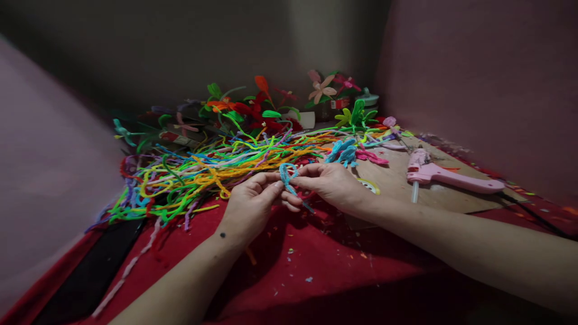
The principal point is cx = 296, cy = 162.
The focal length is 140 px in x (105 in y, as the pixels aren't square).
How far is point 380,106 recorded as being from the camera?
1.406ft

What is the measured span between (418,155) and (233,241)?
13.56 inches

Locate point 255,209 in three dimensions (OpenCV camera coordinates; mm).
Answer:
(-47, 72, 164)

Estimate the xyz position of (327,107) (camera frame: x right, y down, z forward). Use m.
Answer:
(0.113, -0.259, 0.515)

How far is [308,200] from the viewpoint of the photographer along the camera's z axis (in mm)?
263

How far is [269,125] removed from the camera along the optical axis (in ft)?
1.335

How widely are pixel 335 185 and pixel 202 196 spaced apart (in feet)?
0.914

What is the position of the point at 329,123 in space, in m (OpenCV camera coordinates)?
(0.113, -0.176, 0.495)

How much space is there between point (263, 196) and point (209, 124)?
0.416 meters

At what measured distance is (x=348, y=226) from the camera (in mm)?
216

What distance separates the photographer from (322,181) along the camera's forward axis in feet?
0.599

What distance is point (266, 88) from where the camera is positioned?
0.412m

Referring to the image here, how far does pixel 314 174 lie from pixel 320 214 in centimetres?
9.6

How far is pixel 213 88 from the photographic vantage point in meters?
0.376

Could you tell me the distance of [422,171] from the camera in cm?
24.2

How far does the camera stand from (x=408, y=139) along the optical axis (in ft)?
1.172

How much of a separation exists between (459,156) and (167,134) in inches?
28.19

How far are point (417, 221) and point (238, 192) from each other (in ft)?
0.659
